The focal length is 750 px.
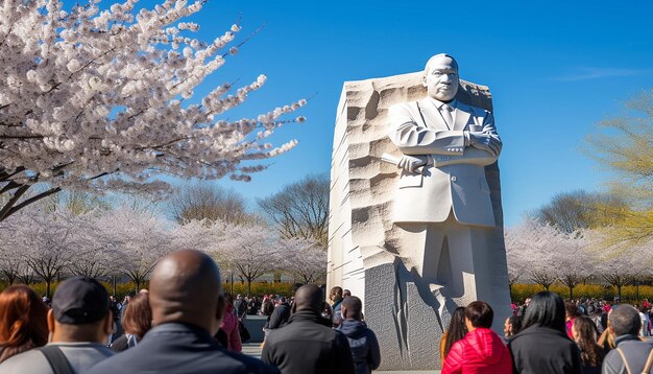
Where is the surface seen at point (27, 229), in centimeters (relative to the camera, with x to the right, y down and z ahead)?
(-1150, 163, 2898)

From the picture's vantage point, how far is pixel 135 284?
130 ft

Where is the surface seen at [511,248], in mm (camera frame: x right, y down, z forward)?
(9933, 3274, 40406)

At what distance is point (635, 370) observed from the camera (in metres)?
4.46

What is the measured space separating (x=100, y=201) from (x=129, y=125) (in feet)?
130

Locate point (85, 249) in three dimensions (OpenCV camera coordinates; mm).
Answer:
(-10035, 2579, 31297)

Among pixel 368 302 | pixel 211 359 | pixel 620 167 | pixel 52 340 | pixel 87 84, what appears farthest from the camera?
pixel 620 167

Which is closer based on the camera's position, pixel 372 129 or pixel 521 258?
pixel 372 129

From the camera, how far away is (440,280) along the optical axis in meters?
12.5

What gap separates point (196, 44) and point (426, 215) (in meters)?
4.68

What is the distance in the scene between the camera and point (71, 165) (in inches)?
339

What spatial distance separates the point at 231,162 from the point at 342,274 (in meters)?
5.18

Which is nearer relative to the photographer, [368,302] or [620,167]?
[368,302]

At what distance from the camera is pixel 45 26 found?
309 inches

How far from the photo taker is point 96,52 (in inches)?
319

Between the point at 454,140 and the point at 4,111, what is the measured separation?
6759 millimetres

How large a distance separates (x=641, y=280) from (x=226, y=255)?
2674 centimetres

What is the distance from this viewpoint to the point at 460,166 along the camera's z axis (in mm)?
12242

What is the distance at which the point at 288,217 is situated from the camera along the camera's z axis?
49.5m

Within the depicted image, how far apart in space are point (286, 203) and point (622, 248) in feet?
98.7

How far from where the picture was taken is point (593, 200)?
5012cm

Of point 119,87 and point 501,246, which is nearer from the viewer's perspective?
point 119,87

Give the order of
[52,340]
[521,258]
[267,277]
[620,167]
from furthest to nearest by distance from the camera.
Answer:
[267,277] > [521,258] > [620,167] > [52,340]
